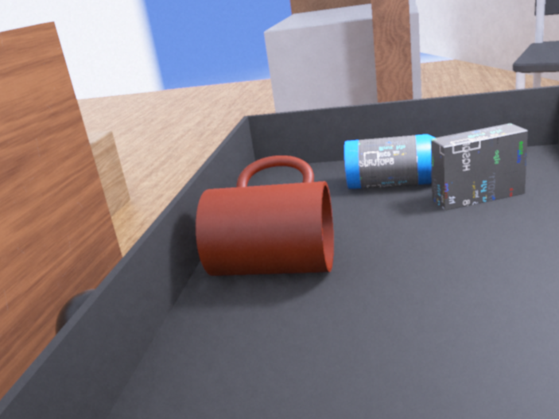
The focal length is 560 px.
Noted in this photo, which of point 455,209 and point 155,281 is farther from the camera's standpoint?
point 455,209

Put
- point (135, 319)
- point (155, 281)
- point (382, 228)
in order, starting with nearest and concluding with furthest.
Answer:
point (135, 319)
point (155, 281)
point (382, 228)

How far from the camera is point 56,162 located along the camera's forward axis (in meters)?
0.905

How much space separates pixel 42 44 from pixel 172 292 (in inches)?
23.83

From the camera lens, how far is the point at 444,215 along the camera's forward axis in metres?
0.554

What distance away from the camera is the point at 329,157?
747mm

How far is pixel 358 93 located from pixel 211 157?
1237mm

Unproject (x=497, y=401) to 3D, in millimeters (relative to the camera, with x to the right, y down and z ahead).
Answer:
(127, 111, 322)

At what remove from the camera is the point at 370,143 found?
0.621m

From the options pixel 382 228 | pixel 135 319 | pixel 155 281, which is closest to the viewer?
pixel 135 319

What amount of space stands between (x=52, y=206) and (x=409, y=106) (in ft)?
1.880

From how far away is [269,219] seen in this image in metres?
0.449

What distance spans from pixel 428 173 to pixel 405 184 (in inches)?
1.16

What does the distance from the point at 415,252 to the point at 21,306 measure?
59.6 cm

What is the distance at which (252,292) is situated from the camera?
470mm

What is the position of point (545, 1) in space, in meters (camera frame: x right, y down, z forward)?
(0.977, -0.766, 2.058)

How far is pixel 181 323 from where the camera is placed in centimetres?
44.1

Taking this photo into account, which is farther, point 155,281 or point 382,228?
point 382,228

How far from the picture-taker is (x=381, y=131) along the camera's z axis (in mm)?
720

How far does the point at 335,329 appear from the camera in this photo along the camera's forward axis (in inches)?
15.99

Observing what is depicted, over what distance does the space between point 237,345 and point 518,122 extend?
1.565 feet

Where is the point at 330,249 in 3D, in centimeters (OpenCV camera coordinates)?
(4.6, 3.6, 50.5)
